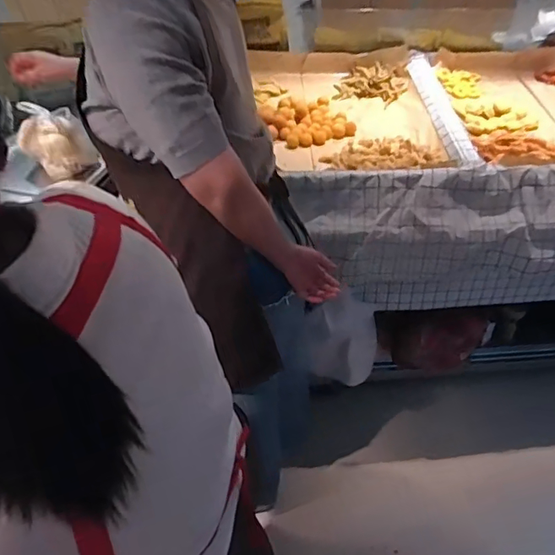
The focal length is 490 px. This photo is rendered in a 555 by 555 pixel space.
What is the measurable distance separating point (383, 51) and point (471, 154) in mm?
698

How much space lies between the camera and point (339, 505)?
154.8 centimetres

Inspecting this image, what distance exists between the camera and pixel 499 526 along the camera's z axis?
4.896ft

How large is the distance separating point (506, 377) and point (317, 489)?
793 mm

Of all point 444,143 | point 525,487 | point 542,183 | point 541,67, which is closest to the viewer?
point 542,183

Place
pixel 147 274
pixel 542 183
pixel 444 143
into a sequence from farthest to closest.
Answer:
pixel 444 143
pixel 542 183
pixel 147 274

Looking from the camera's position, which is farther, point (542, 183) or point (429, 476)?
point (429, 476)

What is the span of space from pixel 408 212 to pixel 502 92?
0.87 m

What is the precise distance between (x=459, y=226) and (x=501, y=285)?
0.30 metres

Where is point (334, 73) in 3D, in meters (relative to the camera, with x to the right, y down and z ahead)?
(0.216, -0.736, 1.877)

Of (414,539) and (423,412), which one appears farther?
(423,412)

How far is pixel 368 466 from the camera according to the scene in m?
1.61

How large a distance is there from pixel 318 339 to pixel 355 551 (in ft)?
2.39

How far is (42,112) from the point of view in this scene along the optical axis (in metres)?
1.12

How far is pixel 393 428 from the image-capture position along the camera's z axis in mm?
1659

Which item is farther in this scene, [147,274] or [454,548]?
[454,548]

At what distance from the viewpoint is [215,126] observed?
75.8 centimetres

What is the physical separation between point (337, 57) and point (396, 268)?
937 millimetres

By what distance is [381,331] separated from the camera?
5.641 ft

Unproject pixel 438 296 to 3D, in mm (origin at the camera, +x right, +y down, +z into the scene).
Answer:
(487, 59, 1431)

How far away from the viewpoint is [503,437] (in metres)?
1.64

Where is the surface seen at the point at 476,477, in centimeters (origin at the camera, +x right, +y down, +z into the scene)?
(70.0, 70.7, 159.0)

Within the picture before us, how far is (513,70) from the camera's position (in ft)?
6.20
